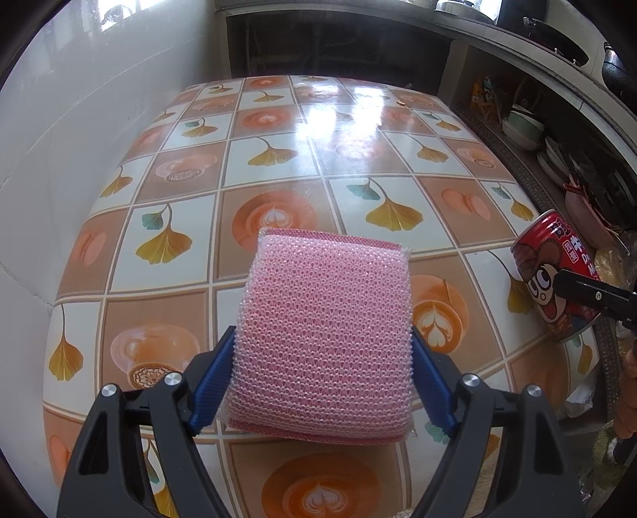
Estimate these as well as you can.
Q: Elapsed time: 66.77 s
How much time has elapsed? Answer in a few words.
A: 66.77 s
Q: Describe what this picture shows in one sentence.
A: A black gripper with blue pads reaches around a pink textured sponge on a tiled surface decorated with leaves and cups, with a red can held by another black gripper at the right and bowls behind it.
Q: i need the depth for the spot at pixel (x=425, y=79)
Roughly is fine.
A: Around 91 cm.
Q: Could you figure out which of the pink sponge seen at (x=324, y=338) and the table seen at (x=278, y=167) is farther away?
A: It's the table.
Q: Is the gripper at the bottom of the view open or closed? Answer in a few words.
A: Open, jaws spread apart
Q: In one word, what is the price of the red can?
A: Unknown
